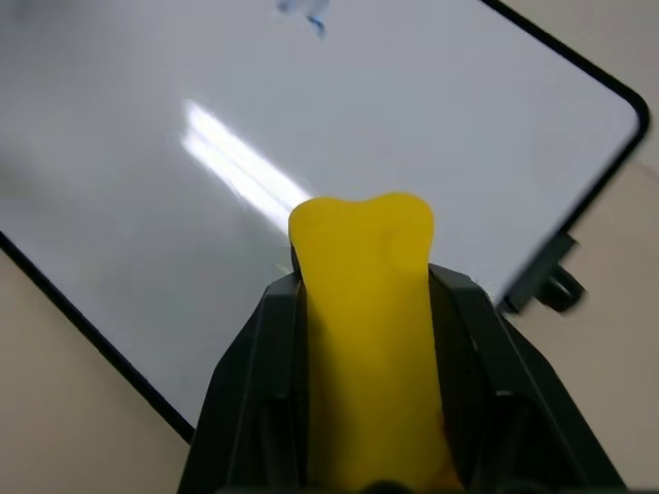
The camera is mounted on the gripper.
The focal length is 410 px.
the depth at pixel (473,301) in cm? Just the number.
7.5
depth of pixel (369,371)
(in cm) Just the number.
8.3
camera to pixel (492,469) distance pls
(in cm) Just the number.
6.5
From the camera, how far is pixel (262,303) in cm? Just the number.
8.1
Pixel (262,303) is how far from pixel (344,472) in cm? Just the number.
3.6
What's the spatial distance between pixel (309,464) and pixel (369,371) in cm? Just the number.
2.1
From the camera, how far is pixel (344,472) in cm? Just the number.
7.7
